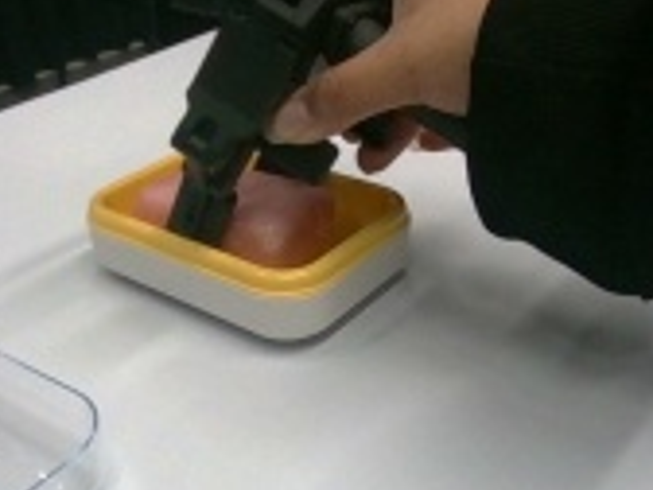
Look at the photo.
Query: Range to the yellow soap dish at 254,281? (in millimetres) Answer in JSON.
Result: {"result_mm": 322}
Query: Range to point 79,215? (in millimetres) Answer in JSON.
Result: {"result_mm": 443}
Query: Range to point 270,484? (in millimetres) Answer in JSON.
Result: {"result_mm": 274}
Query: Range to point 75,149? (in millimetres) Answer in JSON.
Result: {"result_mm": 519}
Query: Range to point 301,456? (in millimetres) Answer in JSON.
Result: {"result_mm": 284}
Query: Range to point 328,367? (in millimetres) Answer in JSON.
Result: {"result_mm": 326}
